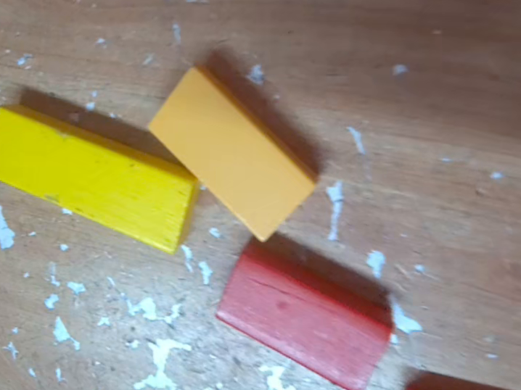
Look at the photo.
[request] Figure out the length of the red block at (289, 308). Reply in plain English.
[reply] I'd say 0.061 m.
[request] need width of the red block at (289, 308)
Reply in plain English.
[reply] 0.031 m
[request] Give me the range from the camera to the red block at (289, 308). Reply in plain English.
[reply] 0.184 m from the camera.
